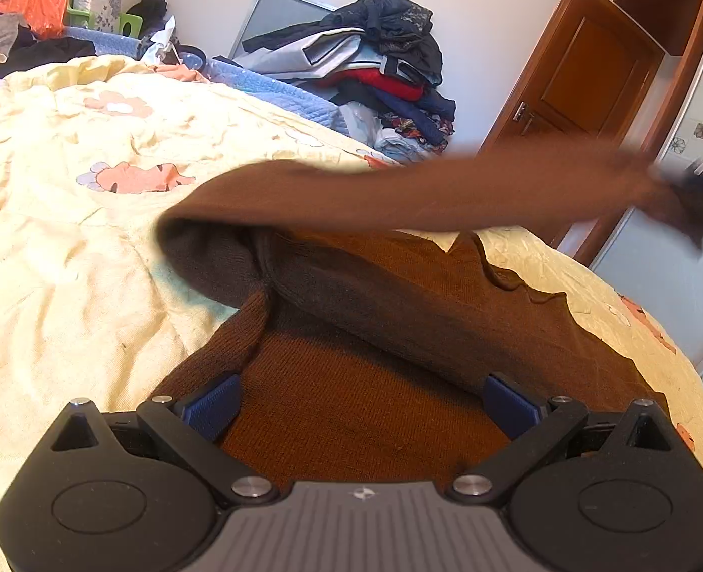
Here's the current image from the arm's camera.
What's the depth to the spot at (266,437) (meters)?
0.13 m

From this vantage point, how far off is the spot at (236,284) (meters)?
0.18 m

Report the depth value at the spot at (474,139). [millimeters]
2208 mm

